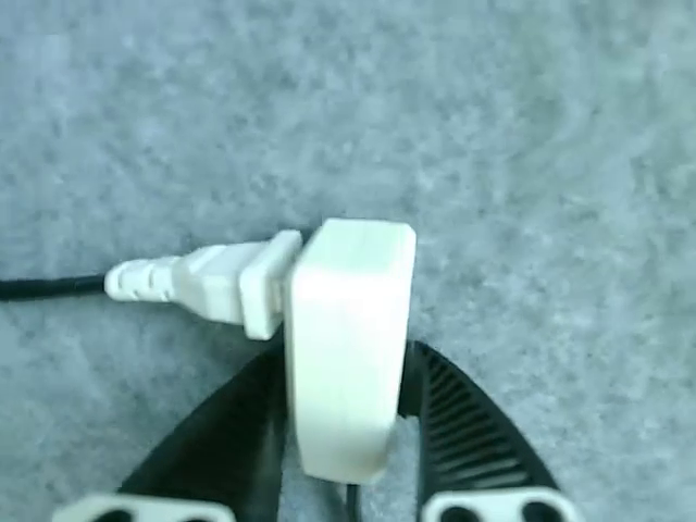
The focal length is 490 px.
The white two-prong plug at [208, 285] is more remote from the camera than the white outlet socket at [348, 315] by 0.8 inches.
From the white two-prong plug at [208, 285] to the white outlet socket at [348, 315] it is 1.6 inches.
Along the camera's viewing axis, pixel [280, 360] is 4.6 inches out.
